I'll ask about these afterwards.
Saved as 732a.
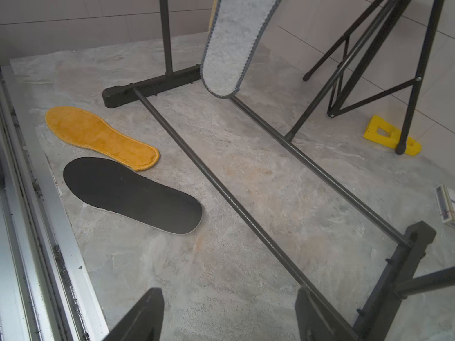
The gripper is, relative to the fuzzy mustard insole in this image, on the right.
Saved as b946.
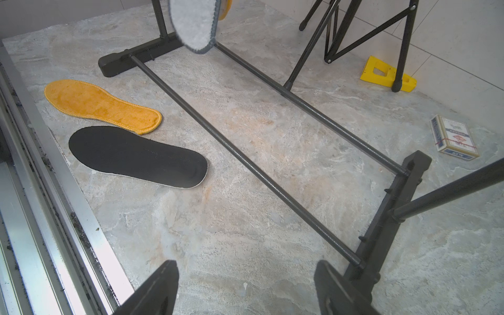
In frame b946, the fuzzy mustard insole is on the left.
